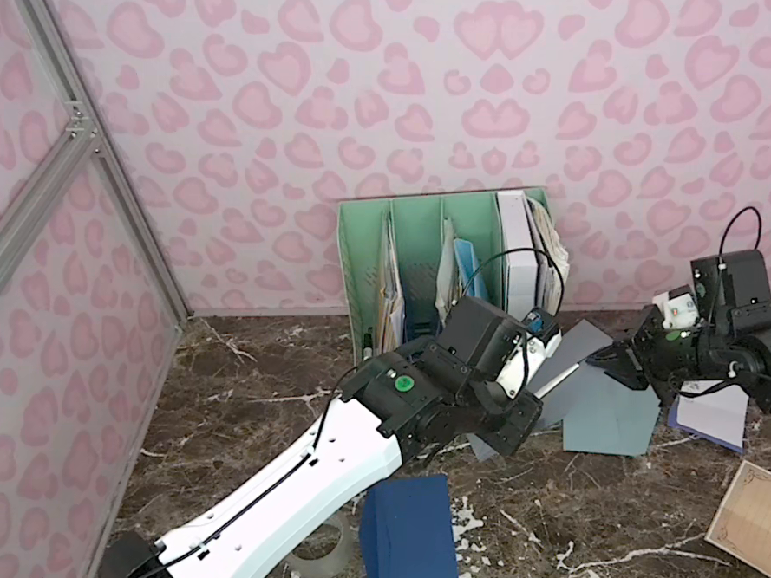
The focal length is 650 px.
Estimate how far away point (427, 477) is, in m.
1.011
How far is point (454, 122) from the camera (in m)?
0.996
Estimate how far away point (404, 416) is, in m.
0.504
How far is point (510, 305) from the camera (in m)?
0.987
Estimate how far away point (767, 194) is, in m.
1.089
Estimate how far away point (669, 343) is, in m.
0.681
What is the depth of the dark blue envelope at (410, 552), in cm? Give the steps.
True size ≈ 12.7 cm
Endpoints: (365, 559), (454, 546)
Size in the image = √((454 − 365)² + (559 − 546)²) = 90 px
Distance from the camera = focal length × true size ÷ size in the image = 650 × 12.7 ÷ 90 = 91.7 cm
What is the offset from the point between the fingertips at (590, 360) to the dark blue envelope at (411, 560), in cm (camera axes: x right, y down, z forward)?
-22.7, 28.3, 13.0
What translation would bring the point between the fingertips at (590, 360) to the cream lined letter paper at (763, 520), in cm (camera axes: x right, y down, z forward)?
28.9, 23.5, 16.5
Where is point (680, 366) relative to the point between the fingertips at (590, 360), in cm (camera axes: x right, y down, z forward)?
6.8, 0.8, -12.1
